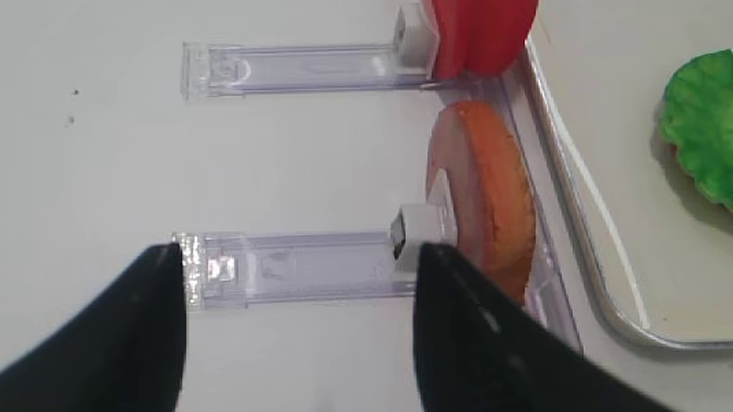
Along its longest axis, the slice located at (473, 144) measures 7.8 cm.
